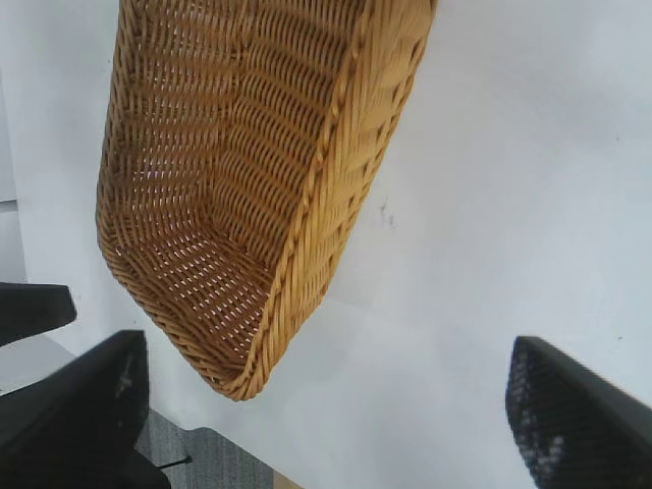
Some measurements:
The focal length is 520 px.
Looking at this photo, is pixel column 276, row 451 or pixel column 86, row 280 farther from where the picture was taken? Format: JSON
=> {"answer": "pixel column 86, row 280"}
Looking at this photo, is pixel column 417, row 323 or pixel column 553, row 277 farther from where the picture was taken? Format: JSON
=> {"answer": "pixel column 417, row 323"}
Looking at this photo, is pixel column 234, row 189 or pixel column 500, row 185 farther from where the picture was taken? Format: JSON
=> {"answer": "pixel column 234, row 189"}
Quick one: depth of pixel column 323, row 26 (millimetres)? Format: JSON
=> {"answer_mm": 314}
